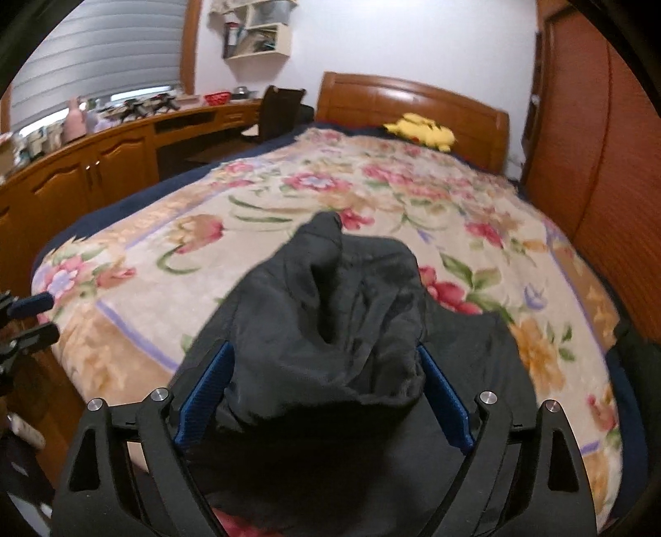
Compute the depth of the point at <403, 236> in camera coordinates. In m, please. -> Somewhere near 0.530 meters.
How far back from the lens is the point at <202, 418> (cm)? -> It's 6.8 centimeters away.
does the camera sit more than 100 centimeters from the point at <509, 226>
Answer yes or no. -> no
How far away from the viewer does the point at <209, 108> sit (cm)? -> 122.7 centimeters from the camera.
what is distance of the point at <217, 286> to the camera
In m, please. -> Roughly 0.359 meters from the viewpoint.
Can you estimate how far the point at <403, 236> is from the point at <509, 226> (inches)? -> I'd say 17.8 inches.
